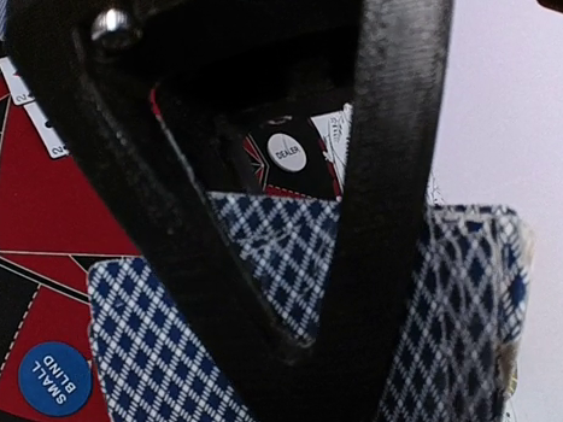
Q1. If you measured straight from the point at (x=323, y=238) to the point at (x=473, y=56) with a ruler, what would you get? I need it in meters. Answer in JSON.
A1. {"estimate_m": 0.619}

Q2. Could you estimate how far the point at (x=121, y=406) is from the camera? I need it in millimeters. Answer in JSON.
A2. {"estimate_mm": 62}

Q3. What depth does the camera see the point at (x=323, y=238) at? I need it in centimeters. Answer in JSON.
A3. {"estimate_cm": 6.1}

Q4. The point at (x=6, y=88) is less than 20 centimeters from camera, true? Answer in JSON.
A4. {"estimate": false}

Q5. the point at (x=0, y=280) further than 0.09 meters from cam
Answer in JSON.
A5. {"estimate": true}

